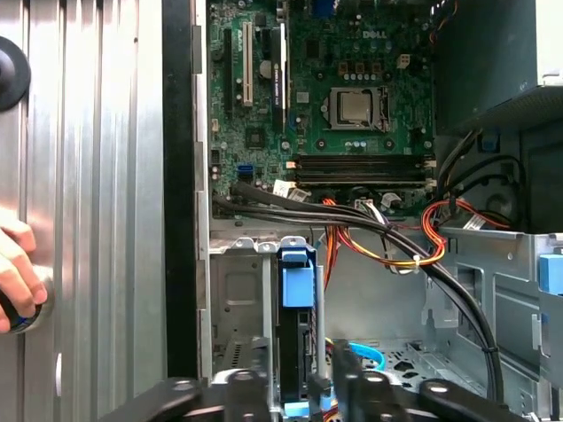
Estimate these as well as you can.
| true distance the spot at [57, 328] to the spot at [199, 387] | 37.0 cm. |
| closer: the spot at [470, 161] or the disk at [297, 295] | The disk at [297, 295]. |
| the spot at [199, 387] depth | 10.1 cm. |
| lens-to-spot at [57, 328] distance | 38.4 cm. |
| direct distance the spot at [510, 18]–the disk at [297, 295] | 27.0 cm. |
